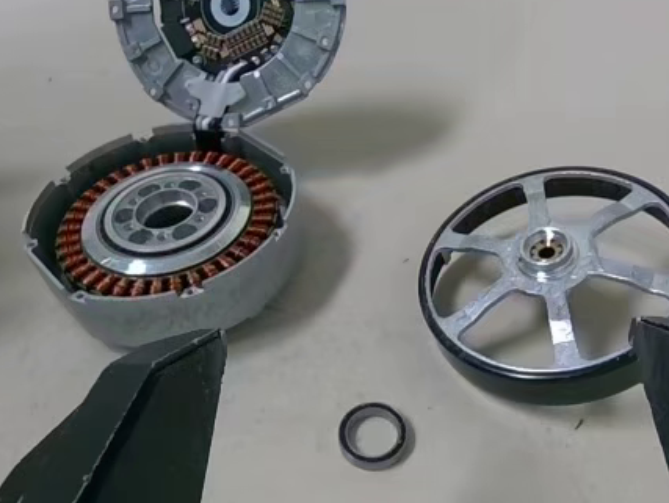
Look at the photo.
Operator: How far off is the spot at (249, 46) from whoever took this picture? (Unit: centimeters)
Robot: 23.4cm.
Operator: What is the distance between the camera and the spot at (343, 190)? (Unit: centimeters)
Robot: 25.5cm.
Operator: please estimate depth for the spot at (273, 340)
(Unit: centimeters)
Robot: 20.7cm.
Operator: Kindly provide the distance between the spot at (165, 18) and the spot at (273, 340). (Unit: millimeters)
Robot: 127mm.
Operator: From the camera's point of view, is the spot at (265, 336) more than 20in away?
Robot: No.
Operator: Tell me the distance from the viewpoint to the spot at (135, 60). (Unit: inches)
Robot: 9.4in.
